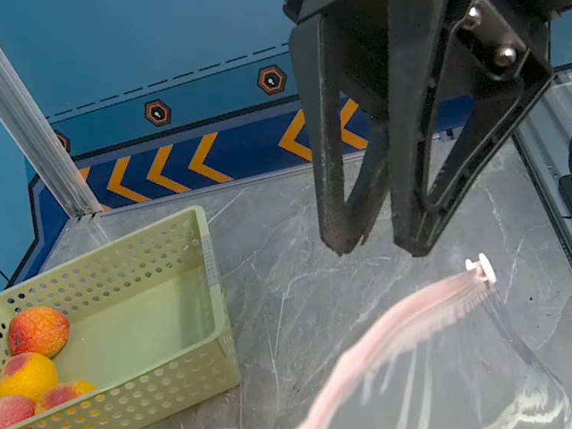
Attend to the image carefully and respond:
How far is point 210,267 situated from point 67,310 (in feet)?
0.804

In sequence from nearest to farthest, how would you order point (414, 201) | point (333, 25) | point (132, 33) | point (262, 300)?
point (414, 201) < point (333, 25) < point (262, 300) < point (132, 33)

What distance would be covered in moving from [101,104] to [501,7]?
30.04 inches

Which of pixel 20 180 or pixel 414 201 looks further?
pixel 20 180

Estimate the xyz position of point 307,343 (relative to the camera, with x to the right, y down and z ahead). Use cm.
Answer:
(2.1, 12.6, 53.4)

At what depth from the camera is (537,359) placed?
1.408ft

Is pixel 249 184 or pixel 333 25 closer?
pixel 333 25

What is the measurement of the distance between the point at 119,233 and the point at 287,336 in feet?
1.227

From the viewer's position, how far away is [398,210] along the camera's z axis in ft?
0.523

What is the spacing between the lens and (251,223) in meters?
0.710

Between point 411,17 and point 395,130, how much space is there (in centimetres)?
3.2

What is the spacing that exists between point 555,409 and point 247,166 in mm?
581

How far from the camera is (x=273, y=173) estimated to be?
2.634 ft

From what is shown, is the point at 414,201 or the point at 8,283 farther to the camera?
the point at 8,283

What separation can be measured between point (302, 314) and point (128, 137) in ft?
1.520

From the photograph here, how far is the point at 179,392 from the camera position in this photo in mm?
499

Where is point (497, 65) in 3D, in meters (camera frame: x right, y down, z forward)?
(0.072, -0.048, 0.176)

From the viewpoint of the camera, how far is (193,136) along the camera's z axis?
0.839 m

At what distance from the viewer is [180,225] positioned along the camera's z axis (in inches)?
24.71

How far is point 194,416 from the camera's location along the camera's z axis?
0.512 m

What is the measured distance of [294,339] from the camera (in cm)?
54.2

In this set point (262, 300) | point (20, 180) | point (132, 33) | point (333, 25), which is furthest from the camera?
point (20, 180)

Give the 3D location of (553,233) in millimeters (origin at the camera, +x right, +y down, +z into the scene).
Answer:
(280, 18, 538)
